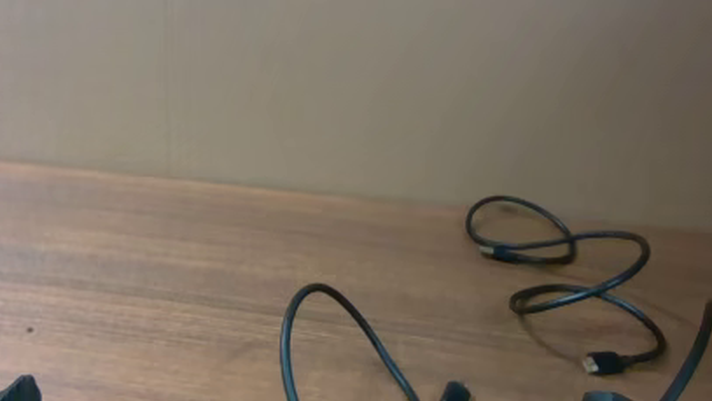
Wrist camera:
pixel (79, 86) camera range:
0.599 meters
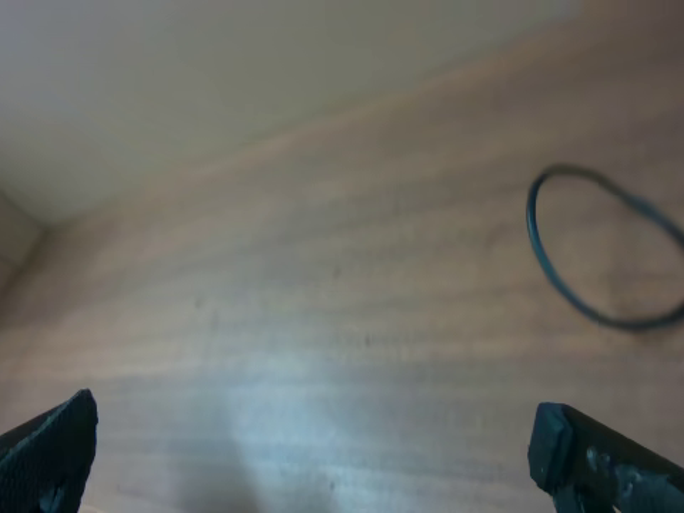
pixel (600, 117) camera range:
0.408 meters
